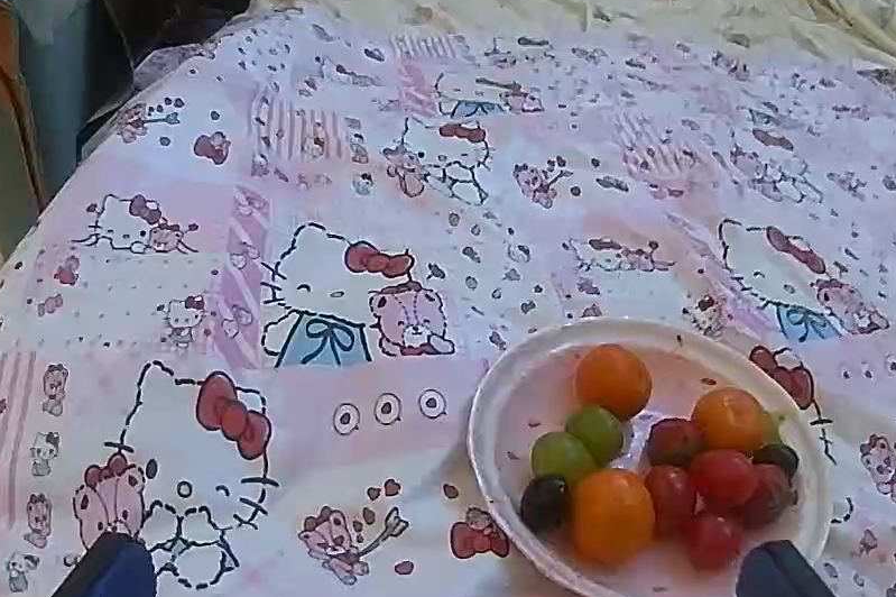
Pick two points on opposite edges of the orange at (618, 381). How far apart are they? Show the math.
Physical size ≈ 4.2 cm
Opposite edges: (579, 365), (649, 394)
Apparent size = √((649 − 579)² + (394 − 365)²) = 76 px
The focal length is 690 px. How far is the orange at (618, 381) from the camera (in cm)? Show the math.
Distance = focal length × physical size ÷ apparent size = 690 × 4.2 ÷ 76 = 38.1 cm
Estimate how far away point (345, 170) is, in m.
0.516
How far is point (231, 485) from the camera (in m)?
0.317
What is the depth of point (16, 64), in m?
0.394
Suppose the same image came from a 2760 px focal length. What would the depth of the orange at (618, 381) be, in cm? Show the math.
Distance = focal length × physical size ÷ apparent size = 2760 × 4.2 ÷ 76 = 152.5 cm
